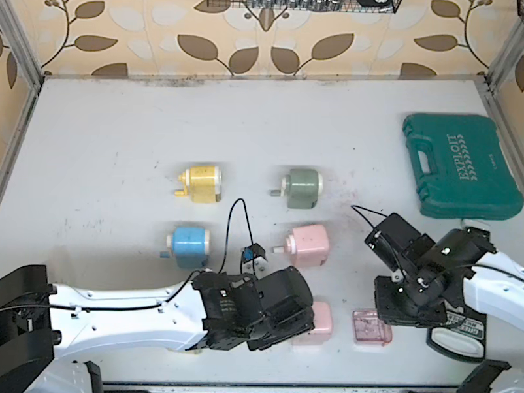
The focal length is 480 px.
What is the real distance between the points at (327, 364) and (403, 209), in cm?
35.0
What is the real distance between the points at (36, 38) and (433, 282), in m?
1.024
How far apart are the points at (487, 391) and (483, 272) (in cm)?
20.9
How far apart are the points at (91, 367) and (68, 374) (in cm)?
9.6
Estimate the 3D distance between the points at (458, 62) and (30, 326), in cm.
112.2
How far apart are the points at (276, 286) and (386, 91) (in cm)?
75.1
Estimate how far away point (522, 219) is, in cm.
96.9
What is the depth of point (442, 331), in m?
0.830
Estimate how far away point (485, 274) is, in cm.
54.7
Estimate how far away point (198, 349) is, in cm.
56.9
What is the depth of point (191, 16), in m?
1.113
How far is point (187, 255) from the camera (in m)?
0.871
